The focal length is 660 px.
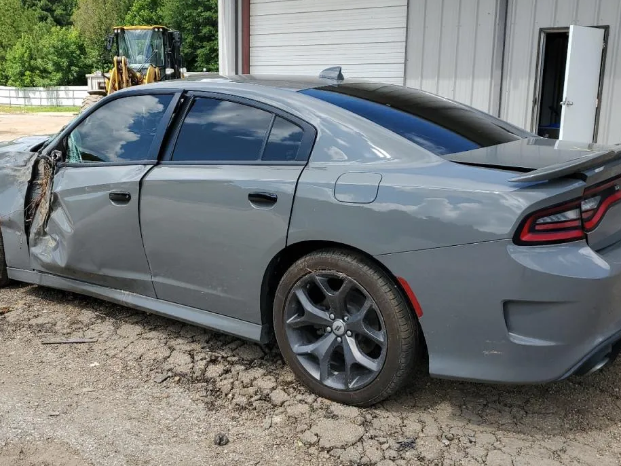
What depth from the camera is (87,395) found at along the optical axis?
10.9 ft

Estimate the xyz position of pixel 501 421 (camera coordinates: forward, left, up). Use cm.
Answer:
(308, -88, -87)

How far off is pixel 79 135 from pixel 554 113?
11.3 meters

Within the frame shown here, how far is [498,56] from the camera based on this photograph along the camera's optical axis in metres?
10.3

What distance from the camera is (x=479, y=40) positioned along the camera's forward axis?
34.3 feet

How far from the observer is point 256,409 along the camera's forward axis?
319cm

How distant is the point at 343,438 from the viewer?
115 inches

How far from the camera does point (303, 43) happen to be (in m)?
12.6

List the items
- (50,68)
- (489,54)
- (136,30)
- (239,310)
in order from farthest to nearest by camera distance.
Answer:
(50,68)
(136,30)
(489,54)
(239,310)

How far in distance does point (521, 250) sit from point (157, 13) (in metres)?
81.3

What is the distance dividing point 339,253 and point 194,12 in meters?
67.4

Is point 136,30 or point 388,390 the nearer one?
point 388,390

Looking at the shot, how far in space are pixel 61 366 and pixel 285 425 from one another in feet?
4.69

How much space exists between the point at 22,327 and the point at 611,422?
3.45 m

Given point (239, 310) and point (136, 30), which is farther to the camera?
point (136, 30)

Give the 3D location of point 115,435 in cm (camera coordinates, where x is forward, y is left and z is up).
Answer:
(295, 88, -92)

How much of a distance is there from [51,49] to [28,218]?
76.0 metres

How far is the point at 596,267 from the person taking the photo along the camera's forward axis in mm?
2685

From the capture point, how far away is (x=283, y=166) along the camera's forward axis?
3262mm

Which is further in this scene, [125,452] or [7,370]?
[7,370]

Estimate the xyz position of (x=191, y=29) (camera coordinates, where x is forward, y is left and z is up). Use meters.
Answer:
(66.73, 12.12, 20.60)

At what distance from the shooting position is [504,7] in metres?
10.2

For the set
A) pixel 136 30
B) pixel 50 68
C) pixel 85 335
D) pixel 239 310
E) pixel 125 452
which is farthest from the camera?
pixel 50 68
